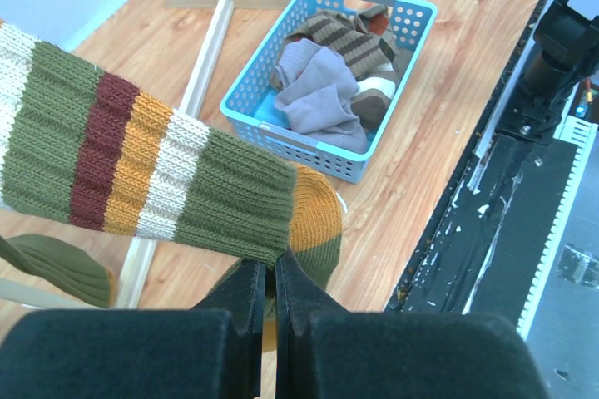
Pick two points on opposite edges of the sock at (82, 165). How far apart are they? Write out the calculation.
Real size ~ 4.4 cm
Endpoints: (57, 220), (122, 79)
Size in pixels = sqrt((122 - 57)**2 + (220 - 79)**2) = 155 px
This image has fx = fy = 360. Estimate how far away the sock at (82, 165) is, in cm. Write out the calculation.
Distance from the camera = focal length * real size / size in pixels = 360 * 4.4 / 155 = 10.2 cm
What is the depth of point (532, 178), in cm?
47.2
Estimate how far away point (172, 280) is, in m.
0.46
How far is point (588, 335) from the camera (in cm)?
38.6
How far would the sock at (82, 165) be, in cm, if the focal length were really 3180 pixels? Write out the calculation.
Distance from the camera = focal length * real size / size in pixels = 3180 * 4.4 / 155 = 90.3 cm
